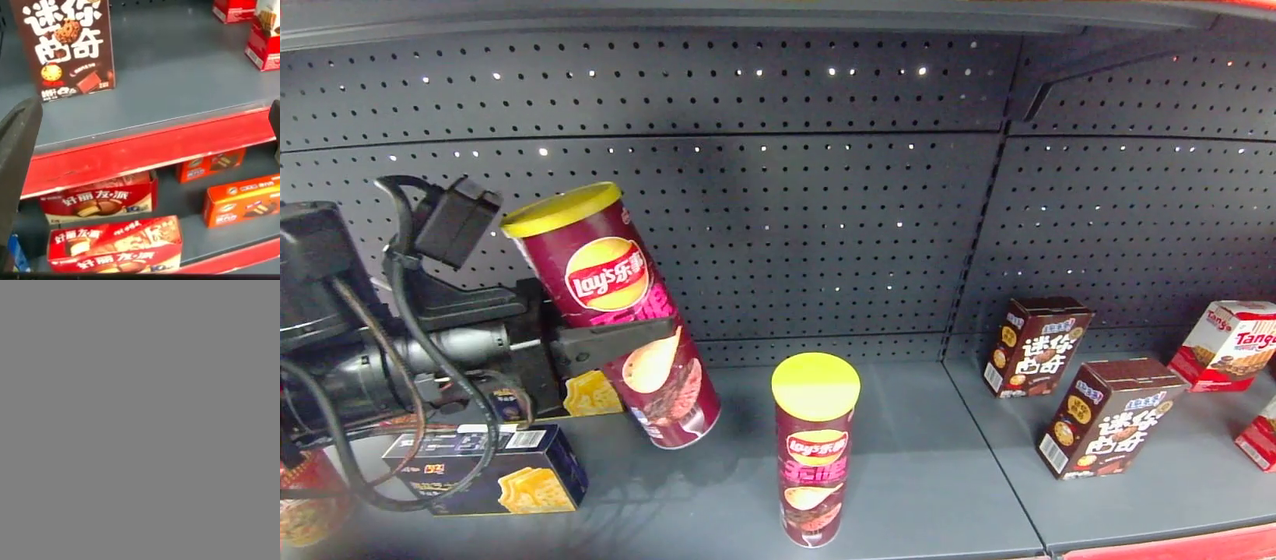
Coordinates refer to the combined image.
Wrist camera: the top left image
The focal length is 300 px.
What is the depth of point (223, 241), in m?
0.54
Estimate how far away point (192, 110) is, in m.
0.27
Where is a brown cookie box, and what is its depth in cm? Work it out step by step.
Pixel: (57, 26)
Endpoints: (18, 27), (109, 19)
Apparent size = sqrt((109 - 18)**2 + (27 - 19)**2) = 91 px
Real size ~ 7.8 cm
Distance = focal length * real size / apparent size = 300 * 7.8 / 91 = 25.7 cm
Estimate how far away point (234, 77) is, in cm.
31.1
